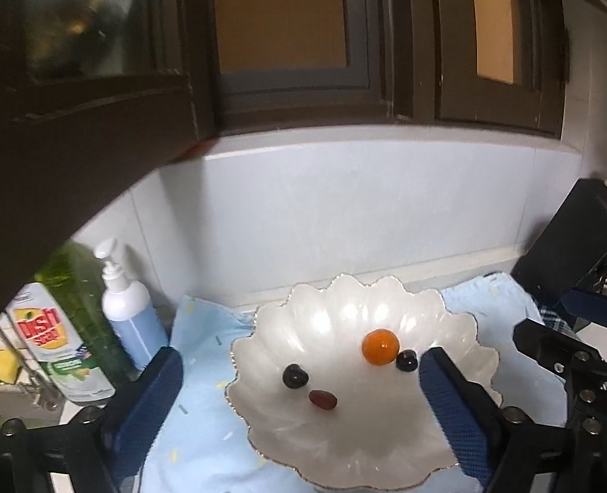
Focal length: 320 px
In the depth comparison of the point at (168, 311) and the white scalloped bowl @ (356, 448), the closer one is the white scalloped bowl @ (356, 448).
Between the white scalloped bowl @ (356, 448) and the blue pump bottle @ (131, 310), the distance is 281 millimeters.
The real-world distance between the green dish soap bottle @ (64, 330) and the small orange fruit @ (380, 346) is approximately 352 millimeters.
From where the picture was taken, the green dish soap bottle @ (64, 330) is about 249 millimeters away.
